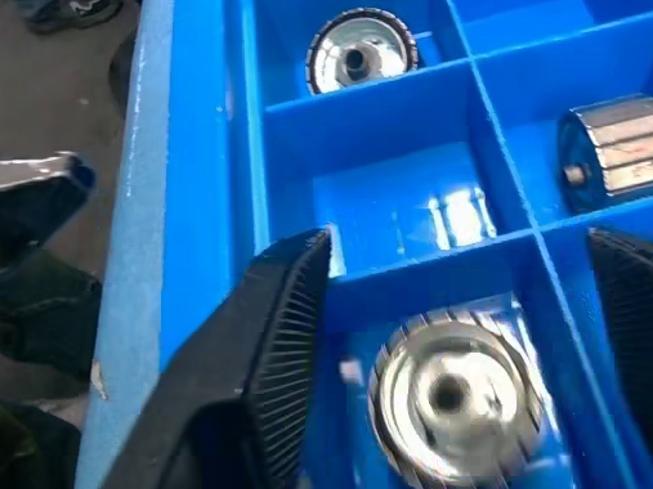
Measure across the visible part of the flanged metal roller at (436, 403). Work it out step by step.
Actual size ≈ 3.7 cm
Edges: (369, 403), (544, 403)
Size in the image = 544 − 369 = 175 px
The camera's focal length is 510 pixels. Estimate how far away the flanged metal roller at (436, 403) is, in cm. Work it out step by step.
Depth = focal length × actual size ÷ size in the image = 510 × 3.7 ÷ 175 = 10.8 cm
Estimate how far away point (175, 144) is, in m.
0.117
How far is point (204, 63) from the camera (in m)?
0.126
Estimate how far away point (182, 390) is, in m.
0.060
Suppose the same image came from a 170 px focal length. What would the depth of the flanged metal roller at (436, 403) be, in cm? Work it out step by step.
Depth = focal length × actual size ÷ size in the image = 170 × 3.7 ÷ 175 = 3.6 cm
